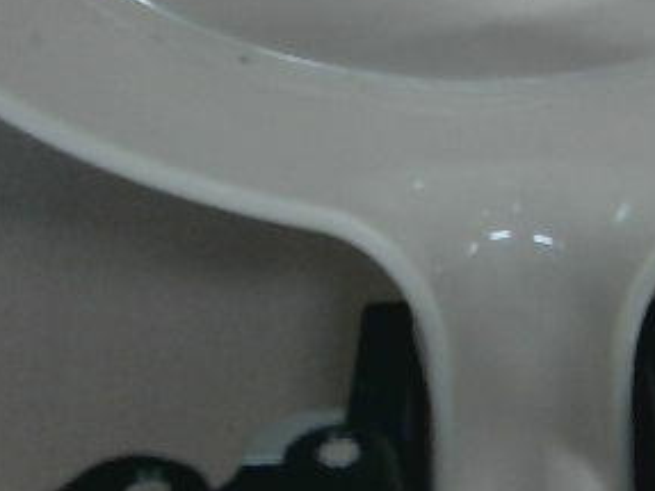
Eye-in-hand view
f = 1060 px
From where the picture was taken, the point at (67, 361) is about 20.7 cm away.
From where the picture was taken, the point at (252, 46) is about 18.2 cm away.
The scene depth at the point at (348, 60) is 18.2 cm.
